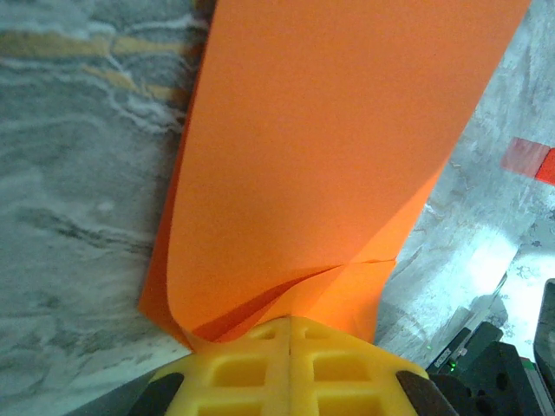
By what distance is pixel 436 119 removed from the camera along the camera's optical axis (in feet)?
0.34

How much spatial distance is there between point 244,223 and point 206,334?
0.03m

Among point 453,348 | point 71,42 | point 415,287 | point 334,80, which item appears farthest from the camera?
point 453,348

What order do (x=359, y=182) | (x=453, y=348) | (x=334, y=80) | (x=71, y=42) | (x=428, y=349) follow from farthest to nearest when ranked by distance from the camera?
(x=453, y=348)
(x=428, y=349)
(x=359, y=182)
(x=334, y=80)
(x=71, y=42)

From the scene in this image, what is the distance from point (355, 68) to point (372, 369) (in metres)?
0.06

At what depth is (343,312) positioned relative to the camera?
0.12m

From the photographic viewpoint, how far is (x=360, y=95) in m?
0.07

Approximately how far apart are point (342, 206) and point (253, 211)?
0.101ft

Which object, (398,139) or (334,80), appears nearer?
(334,80)

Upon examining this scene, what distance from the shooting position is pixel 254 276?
7.3 centimetres

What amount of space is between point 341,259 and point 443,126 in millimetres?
54

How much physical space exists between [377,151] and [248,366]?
2.33 inches

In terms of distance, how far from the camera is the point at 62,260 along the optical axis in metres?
0.04

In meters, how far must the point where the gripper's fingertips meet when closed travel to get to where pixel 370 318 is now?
0.06

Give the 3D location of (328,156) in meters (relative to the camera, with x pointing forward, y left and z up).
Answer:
(0.073, -0.010, 0.011)

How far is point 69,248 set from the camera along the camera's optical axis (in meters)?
0.04

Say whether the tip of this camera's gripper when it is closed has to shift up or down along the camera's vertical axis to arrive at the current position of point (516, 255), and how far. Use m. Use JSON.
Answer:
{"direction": "down", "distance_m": 0.049}

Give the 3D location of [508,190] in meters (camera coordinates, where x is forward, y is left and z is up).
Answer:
(0.242, -0.163, 0.013)

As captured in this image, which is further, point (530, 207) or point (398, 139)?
point (530, 207)

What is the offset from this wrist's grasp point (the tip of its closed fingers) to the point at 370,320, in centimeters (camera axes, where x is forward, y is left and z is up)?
(4.4, -3.5, -1.0)

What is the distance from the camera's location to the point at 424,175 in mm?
114

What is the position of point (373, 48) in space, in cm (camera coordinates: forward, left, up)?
(6.8, -1.8, 3.2)

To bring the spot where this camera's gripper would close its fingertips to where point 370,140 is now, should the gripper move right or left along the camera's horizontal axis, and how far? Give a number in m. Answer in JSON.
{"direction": "right", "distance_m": 0.020}

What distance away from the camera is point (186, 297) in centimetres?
6.1

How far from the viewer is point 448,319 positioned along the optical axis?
31.8 centimetres

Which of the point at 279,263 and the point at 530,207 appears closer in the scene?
the point at 279,263

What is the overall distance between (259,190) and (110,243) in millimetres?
27
